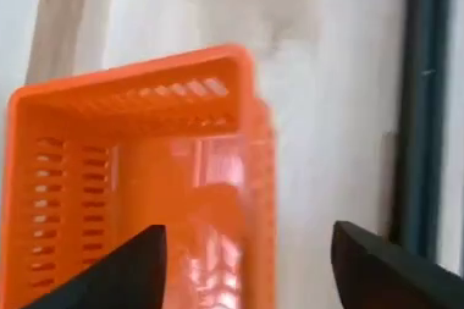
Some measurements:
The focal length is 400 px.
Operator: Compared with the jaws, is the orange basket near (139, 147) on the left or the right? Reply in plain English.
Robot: In the photo, the orange basket near (139, 147) is found to the left of the gripper.
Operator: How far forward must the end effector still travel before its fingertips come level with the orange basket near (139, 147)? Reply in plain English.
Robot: Along the tool axis, the orange basket near (139, 147) sits beyond the tool tip by 11.3 cm.
